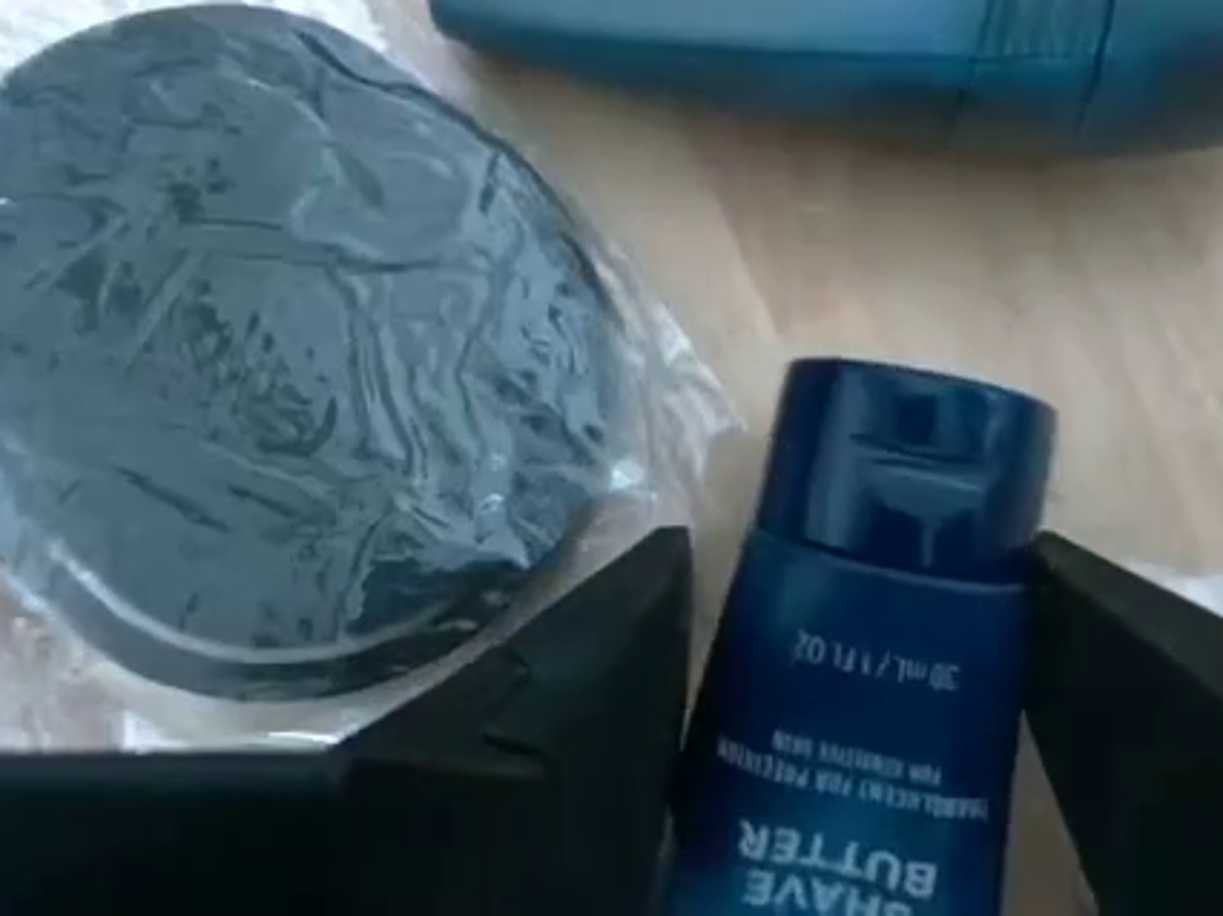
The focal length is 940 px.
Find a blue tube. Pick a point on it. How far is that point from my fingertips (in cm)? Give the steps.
Where the fingertips would meet: at (843, 565), depth ~ 10.9 cm
Blue tube: at (854, 644), depth ~ 8.4 cm
Ahead = object depth - fingertip depth = 8.4 - 10.9 = -2.5 cm
Right of the fingertips ~ -0.2 cm
Down from the fingertips ~ 0.3 cm
Straight-line distance = sqrt(ahead**2 + right**2 + down**2) = sqrt((-2.5)**2 + (-0.2)**2 + 0.3**2) = 2.5 cm
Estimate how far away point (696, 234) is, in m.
0.116
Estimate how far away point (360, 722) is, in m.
0.101
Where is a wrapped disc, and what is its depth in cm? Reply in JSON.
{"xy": [233, 354], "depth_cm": 10.5}
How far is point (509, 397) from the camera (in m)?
0.108
